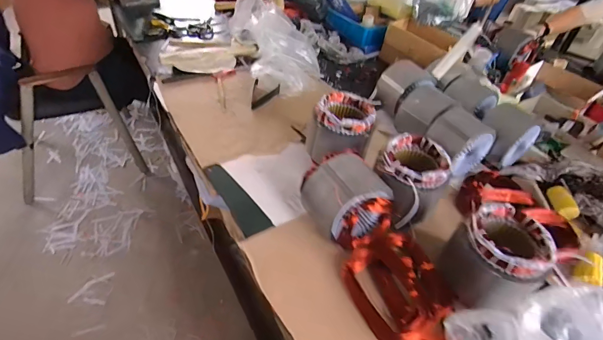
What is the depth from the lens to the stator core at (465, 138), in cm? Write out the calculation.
Opposite edges: (441, 114), (480, 162)
True size across the view ≈ 16.3 cm
Size in the image = √((480 − 441)² + (162 − 114)²) = 62 px
Focal length ≈ 350 px
Depth = focal length × true size / size in the image = 350 × 16.3 / 62 = 92.0 cm
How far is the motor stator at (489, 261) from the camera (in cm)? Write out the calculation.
Opposite edges: (526, 215), (465, 306)
True size across the view ≈ 20.2 cm
Size in the image = √((526 − 465)² + (306 − 215)²) = 110 px
Depth = focal length × true size / size in the image = 350 × 20.2 / 110 = 64.3 cm
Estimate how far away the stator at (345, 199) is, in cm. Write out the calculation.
Opposite edges: (313, 166), (372, 230)
True size across the view ≈ 17.8 cm
Size in the image = √((372 − 313)² + (230 − 166)²) = 87 px
Depth = focal length × true size / size in the image = 350 × 17.8 / 87 = 71.6 cm
